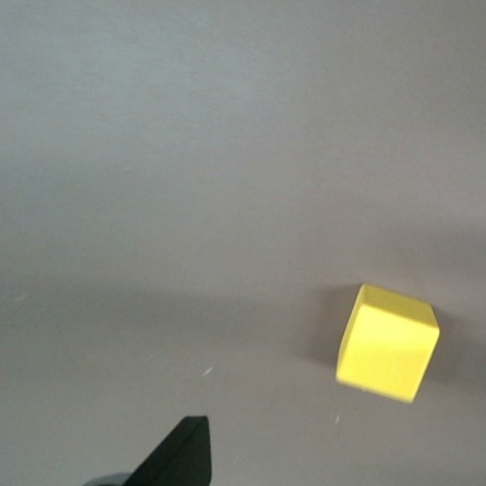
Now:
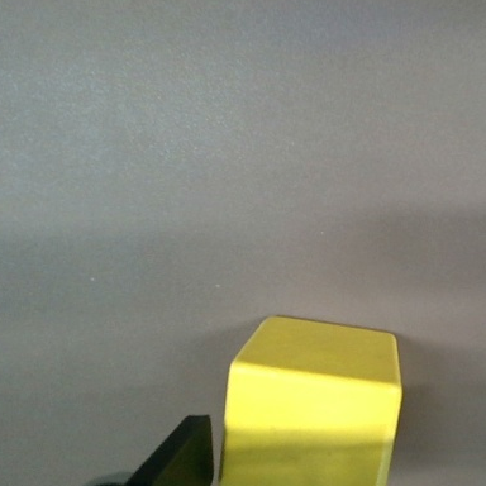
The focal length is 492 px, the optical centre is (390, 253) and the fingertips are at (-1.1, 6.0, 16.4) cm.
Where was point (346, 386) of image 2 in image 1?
[413, 325]
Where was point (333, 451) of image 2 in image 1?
[400, 356]
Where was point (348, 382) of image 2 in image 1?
[414, 323]
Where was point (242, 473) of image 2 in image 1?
[353, 358]
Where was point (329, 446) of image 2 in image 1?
[399, 353]
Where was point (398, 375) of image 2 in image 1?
[435, 323]
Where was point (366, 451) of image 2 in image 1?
[416, 359]
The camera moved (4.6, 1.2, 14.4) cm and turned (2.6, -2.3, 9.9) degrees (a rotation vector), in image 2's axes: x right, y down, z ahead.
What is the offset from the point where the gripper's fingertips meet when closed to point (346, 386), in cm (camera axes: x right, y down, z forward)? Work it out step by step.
In image 1: (413, 325)
Lens distortion: small
Corrected for the turn = (413, 325) rotated by (-2.6, 2.3, -9.9) degrees = (447, 341)
Parallax in x = 447 − 346 = 101 px
Pixels from centre = 447 − 390 = 57 px
Depth = (focal length × move right − pixels from centre × move ahead) / parallax = (492 × 4.6 − 57 × 14.4) / 101 = (2263.2 − 820.8) / 101 = 1442.4 / 101 = 14.3 cm
Right of the camera = (x − centre x) × depth / focal length = (346 − 390) × 14.3 / 492 = -1.3 cm
Down from the camera = (y − centre y) × depth / focal length = (386 − 253) × 14.3 / 492 = 3.9 cm
From the fingertips = (right, down, depth) − fingertips = (-1.3, 3.9, 14.3) − (-1.1, 6.0, 16.4) = (-0.2, -2.1, -2.1) cm
Between the fingers? no
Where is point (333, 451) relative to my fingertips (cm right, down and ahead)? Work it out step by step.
In image 1: (400, 356)
Lens distortion: small
Corrected for the turn = (400, 356) rotated by (-2.6, 2.3, -9.9) degrees = (440, 375)
Parallax in x = 440 − 333 = 107 px
Pixels from centre = 440 − 390 = 50 px
Depth = (focal length × move right − pixels from centre × move ahead) / parallax = (492 × 4.6 − 50 × 14.4) / 107 = (2263.2 − 720) / 107 = 1543.2 / 107 = 14.4 cm
Right of the camera = (x − centre x) × depth / focal length = (333 − 390) × 14.4 / 492 = -1.7 cm
Down from the camera = (y − centre y) × depth / focal length = (451 − 253) × 14.4 / 492 = 5.8 cm
From the fingertips = (right, down, depth) − fingertips = (-1.7, 5.8, 14.4) − (-1.1, 6.0, 16.4) = (-0.6, -0.2, -2.0) cm
Between the fingers? yes
